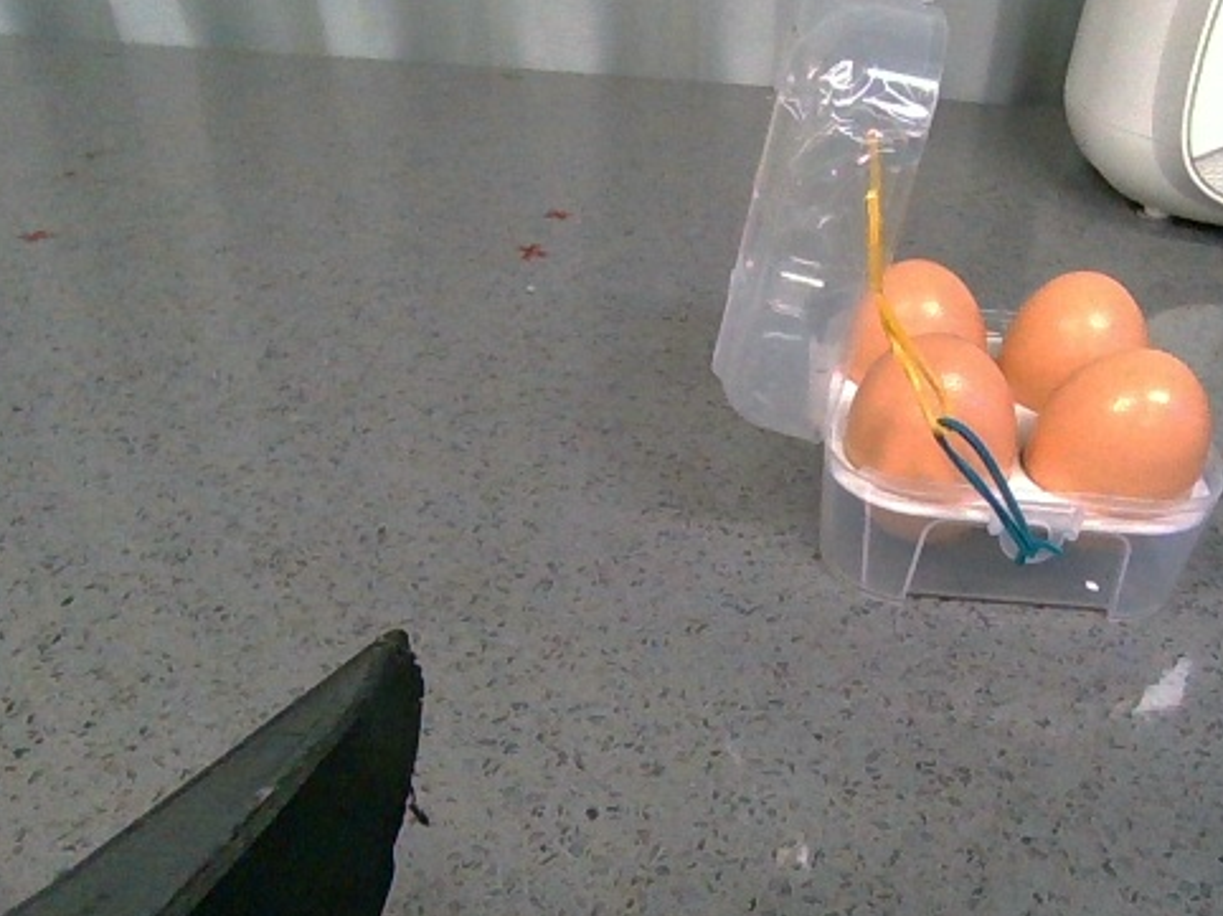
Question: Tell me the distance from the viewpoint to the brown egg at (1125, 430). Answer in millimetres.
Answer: 235 mm from the camera.

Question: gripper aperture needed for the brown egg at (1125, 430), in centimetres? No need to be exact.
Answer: It measures about 4 cm.

